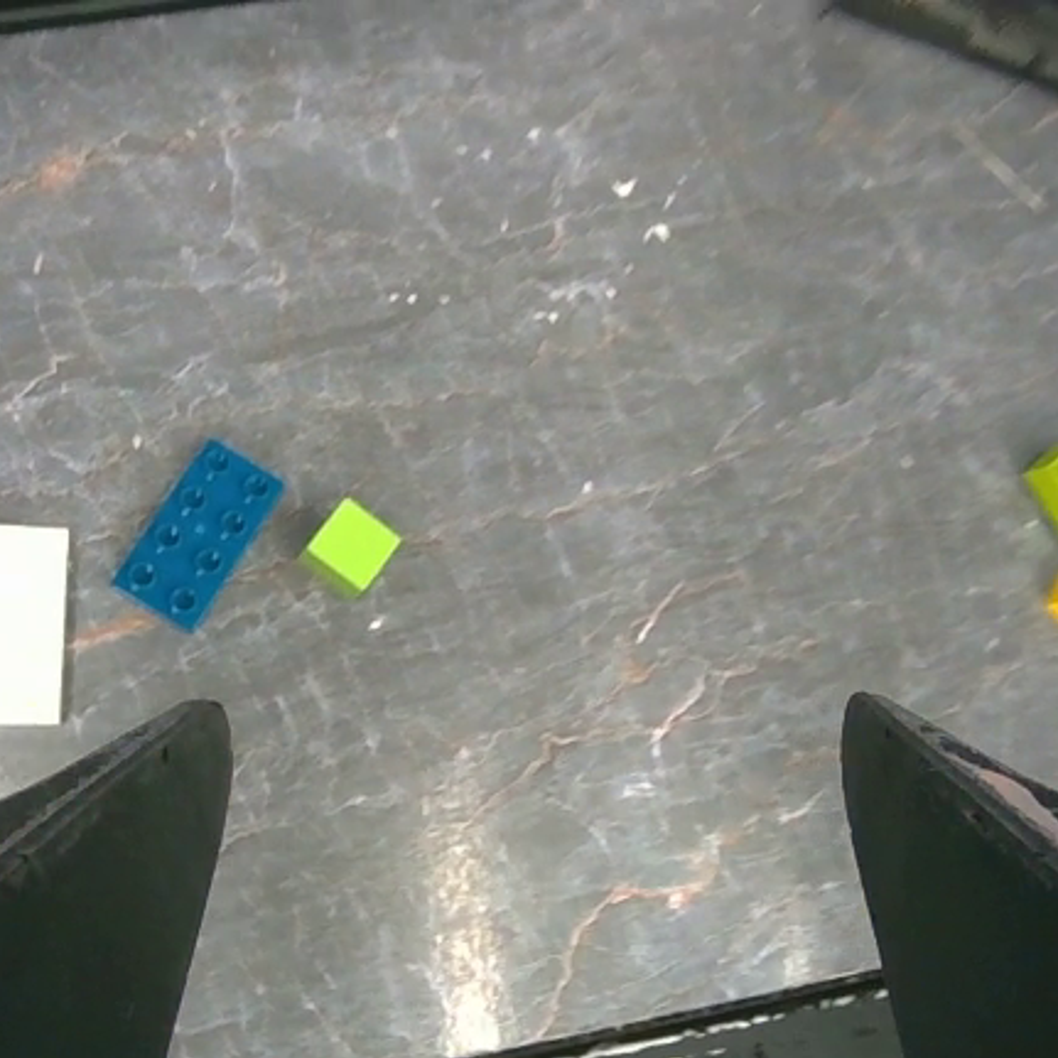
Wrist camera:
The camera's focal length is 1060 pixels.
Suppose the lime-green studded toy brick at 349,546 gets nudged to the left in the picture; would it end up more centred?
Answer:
no
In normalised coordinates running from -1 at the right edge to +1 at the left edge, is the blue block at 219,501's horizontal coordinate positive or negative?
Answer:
positive
